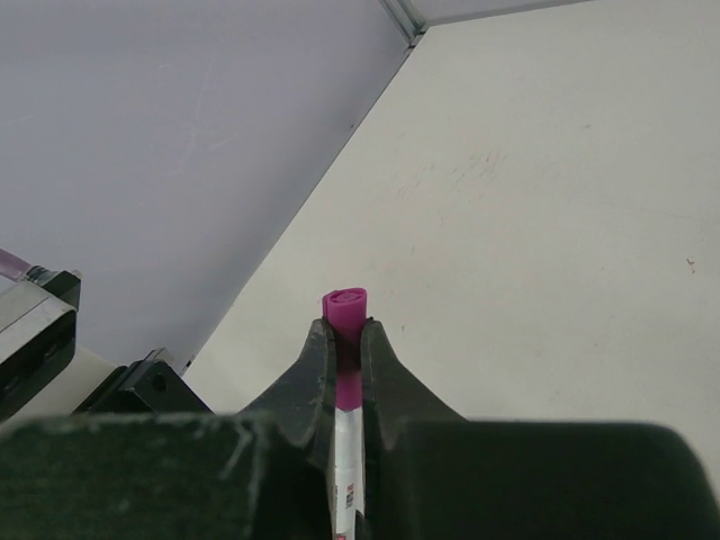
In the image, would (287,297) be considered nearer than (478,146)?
No

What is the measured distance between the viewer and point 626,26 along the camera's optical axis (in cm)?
49.2

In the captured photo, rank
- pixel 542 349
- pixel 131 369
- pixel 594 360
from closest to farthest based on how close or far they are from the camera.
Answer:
pixel 131 369 < pixel 594 360 < pixel 542 349

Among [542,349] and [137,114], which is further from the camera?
[137,114]

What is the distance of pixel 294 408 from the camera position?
0.081 metres

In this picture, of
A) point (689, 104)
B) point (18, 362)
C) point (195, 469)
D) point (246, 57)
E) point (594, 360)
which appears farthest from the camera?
point (246, 57)

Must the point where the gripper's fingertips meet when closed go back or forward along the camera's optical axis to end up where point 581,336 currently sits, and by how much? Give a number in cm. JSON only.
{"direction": "forward", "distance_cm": 21.0}

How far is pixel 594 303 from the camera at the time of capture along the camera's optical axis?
0.366m

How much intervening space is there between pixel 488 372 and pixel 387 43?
2.018 feet

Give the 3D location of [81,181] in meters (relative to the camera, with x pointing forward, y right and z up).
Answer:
(0.598, -0.346, 0.110)

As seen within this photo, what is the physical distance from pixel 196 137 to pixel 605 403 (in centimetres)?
58.5

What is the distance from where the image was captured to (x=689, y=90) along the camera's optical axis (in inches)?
16.18

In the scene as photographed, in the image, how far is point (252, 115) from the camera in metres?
0.704

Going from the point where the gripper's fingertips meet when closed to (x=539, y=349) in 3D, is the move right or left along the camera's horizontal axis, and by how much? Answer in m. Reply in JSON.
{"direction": "right", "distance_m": 0.141}

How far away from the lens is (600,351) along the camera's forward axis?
0.346 meters

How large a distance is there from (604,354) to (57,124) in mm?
619

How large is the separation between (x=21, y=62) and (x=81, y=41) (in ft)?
0.222

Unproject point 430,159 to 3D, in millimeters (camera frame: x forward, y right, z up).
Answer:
(573, 83, 130)

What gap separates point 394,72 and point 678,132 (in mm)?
497

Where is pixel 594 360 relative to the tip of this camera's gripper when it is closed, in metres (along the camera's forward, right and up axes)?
(0.196, 0.169, -0.045)

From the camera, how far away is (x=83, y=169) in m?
0.595

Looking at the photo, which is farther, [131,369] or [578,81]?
[578,81]

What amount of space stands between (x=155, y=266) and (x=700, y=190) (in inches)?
24.87

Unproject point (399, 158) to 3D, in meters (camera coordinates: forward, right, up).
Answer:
(0.611, 0.050, 0.140)

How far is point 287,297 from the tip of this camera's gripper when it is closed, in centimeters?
46.4

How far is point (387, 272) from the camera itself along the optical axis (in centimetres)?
51.9

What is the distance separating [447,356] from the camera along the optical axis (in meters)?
0.421
